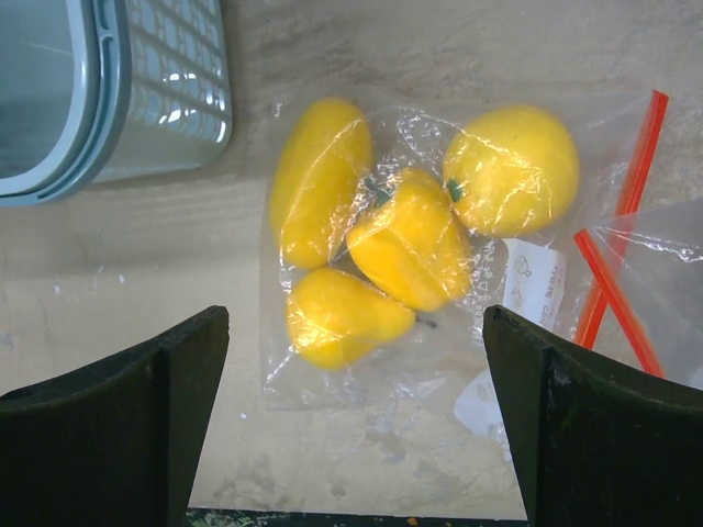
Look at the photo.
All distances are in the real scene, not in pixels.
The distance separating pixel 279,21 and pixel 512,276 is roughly 252 millimeters.
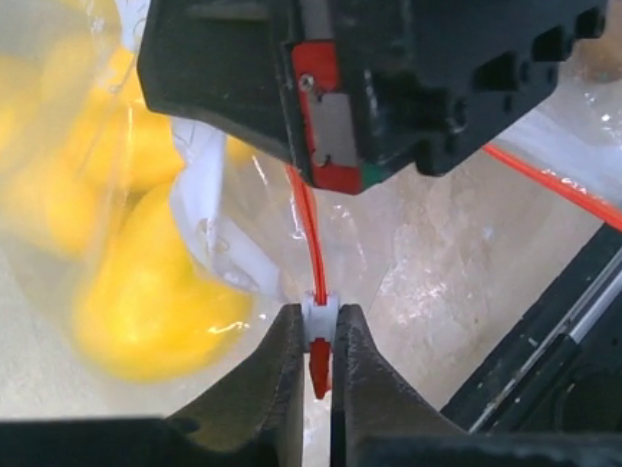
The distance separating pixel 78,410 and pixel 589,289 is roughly 348 millimeters.
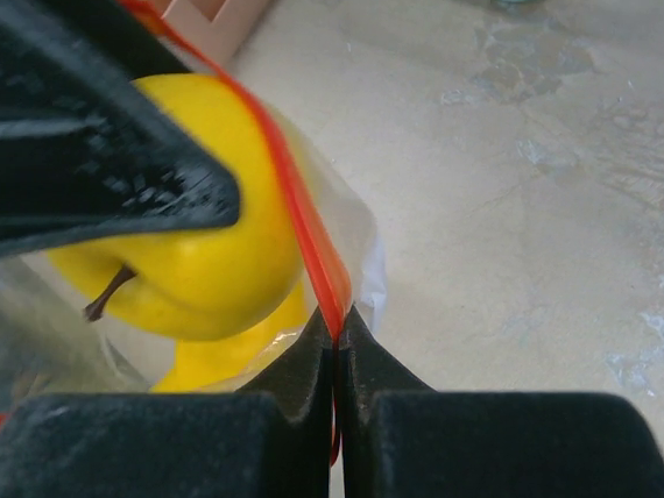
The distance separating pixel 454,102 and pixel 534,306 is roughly 179 millimeters.
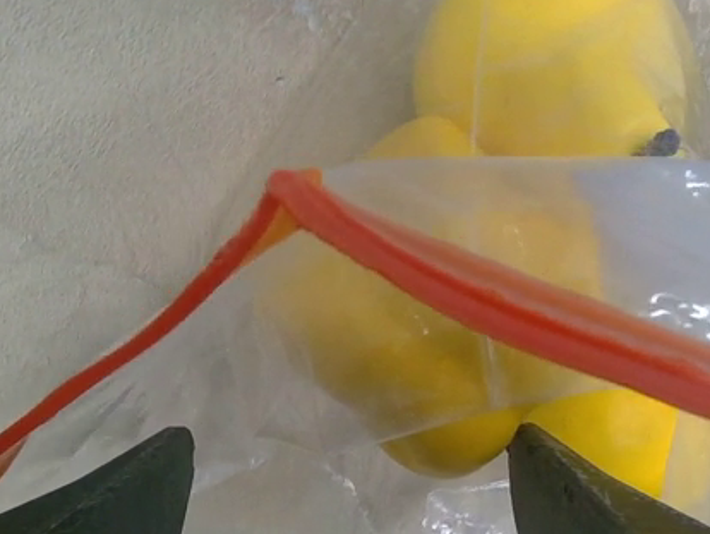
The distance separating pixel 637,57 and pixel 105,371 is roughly 156 millimeters.
